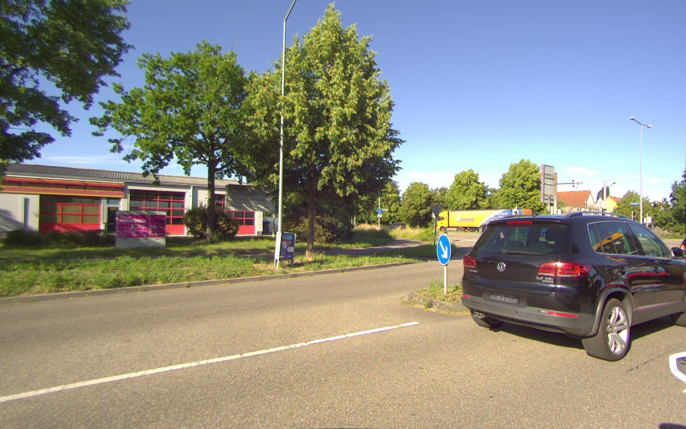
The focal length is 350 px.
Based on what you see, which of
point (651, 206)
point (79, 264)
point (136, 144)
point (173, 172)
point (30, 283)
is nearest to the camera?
point (30, 283)

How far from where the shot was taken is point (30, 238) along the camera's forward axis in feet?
52.0

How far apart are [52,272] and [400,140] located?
11.1 meters

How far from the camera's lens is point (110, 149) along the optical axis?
16403mm

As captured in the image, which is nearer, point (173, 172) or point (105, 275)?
point (105, 275)

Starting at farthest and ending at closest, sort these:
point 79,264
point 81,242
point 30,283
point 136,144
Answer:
point 81,242, point 136,144, point 79,264, point 30,283

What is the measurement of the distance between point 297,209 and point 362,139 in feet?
37.3

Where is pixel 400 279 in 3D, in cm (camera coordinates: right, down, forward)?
(154, 169, 991)

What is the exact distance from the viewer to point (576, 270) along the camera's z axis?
3869 millimetres

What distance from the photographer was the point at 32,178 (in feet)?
78.4

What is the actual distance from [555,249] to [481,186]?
230 feet

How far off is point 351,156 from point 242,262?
4933 millimetres

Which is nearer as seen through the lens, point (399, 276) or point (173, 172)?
point (399, 276)

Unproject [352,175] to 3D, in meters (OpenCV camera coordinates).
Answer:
(0.25, -1.44, 12.74)

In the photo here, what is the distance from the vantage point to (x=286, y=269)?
11.3 m

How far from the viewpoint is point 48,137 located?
52.3 feet

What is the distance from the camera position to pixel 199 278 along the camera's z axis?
9481mm

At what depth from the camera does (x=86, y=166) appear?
3169cm

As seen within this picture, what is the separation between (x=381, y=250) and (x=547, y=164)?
75.9 feet

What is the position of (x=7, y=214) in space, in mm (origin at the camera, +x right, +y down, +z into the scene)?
(-22339, -169, 23221)

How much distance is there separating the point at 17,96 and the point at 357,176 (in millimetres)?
9174

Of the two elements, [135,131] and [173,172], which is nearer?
[135,131]

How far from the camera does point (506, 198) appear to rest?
61.8 meters
